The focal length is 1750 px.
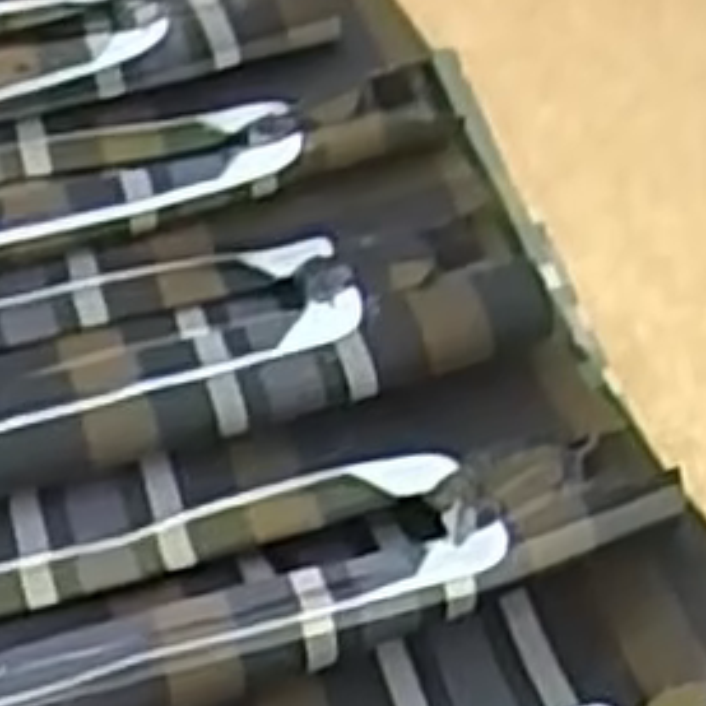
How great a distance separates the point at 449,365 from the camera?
0.363m

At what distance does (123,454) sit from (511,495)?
3.03 inches

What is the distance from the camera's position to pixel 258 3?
0.396 metres

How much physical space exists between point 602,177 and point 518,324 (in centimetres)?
5.4

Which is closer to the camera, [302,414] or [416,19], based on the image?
[302,414]

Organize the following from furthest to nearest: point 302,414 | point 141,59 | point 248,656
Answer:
point 141,59 > point 302,414 > point 248,656

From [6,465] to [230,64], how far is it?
110 mm

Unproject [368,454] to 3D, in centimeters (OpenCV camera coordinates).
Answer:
(0.3, 2.0, 35.2)

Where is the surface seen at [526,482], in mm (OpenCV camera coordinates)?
(33, 25, 341)

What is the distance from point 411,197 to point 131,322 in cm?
6.7

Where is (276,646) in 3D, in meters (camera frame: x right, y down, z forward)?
(-0.014, 0.053, 0.322)

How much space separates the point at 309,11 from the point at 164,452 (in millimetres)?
113

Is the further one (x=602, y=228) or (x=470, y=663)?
(x=602, y=228)

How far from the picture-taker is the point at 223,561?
0.341 m

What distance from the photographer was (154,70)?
0.392m

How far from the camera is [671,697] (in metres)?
0.322

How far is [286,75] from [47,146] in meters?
0.057

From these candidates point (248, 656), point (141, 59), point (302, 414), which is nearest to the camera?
point (248, 656)

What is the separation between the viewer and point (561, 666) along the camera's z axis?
34.1cm

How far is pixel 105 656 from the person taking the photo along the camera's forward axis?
1.039 feet

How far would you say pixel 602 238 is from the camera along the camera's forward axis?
393 mm

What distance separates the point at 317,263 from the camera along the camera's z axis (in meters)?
0.373

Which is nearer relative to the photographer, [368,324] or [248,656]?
[248,656]
